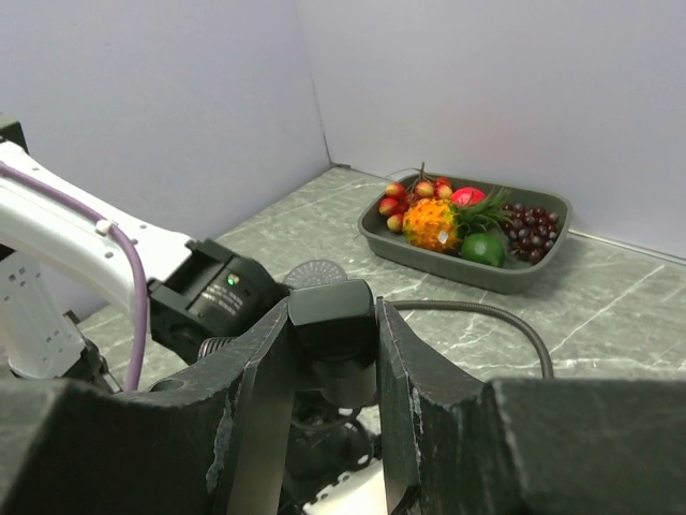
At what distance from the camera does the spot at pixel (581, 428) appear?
31 mm
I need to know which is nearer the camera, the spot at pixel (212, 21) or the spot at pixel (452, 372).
the spot at pixel (452, 372)
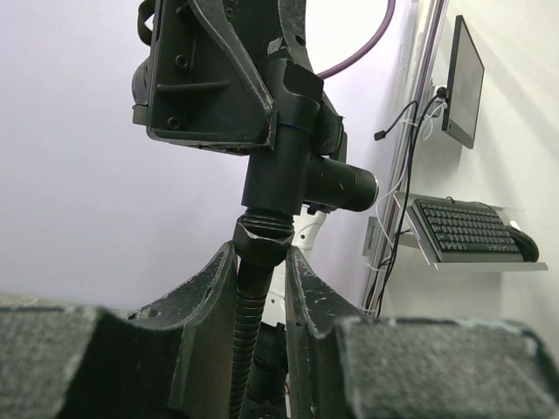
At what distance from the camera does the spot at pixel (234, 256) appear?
131 mm
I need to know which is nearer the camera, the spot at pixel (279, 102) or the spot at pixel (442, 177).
the spot at pixel (279, 102)
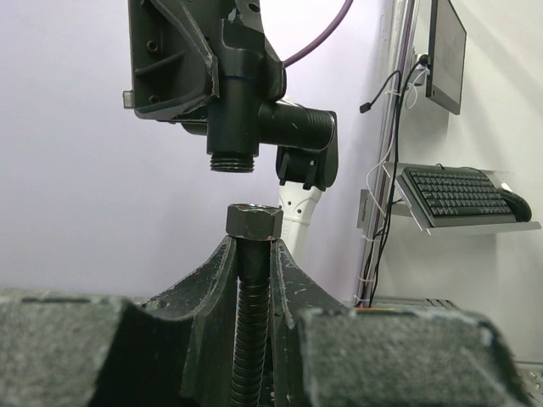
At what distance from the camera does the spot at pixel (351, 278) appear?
901 mm
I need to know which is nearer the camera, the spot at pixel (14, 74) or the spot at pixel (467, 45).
the spot at pixel (14, 74)
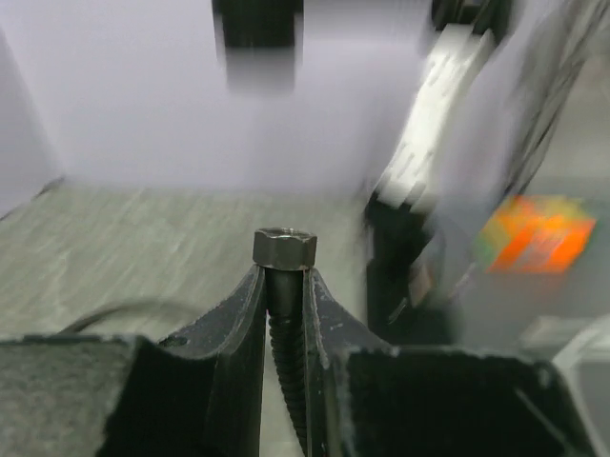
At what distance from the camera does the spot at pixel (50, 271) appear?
599 mm
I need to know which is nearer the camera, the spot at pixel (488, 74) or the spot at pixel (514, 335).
the spot at pixel (514, 335)
